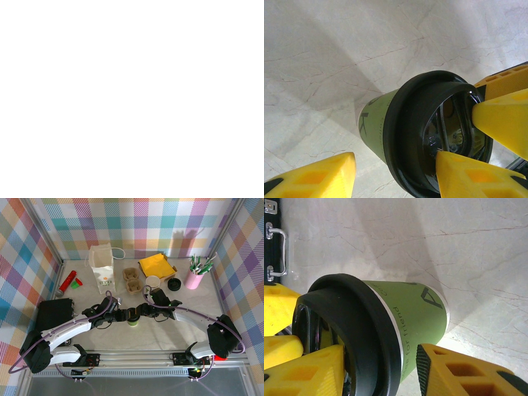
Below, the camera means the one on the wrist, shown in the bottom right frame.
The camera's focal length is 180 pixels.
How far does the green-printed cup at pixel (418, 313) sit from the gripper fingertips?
approx. 4.1 centimeters
